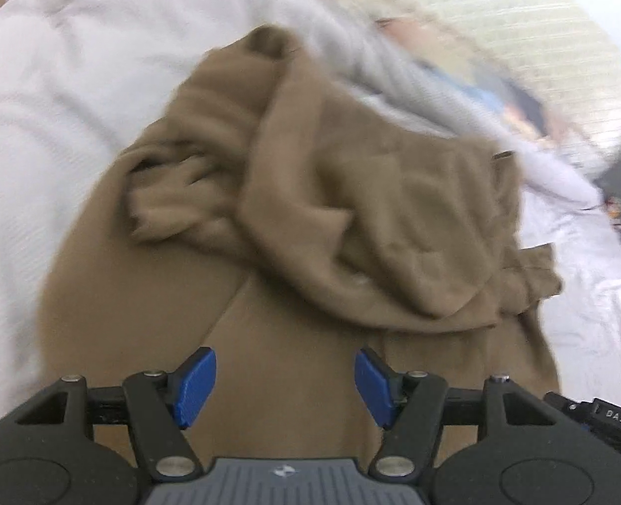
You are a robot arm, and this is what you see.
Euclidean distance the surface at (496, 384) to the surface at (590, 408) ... 0.278 metres
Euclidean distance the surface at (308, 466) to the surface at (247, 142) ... 0.351 metres
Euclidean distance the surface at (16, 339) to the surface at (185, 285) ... 0.141 metres
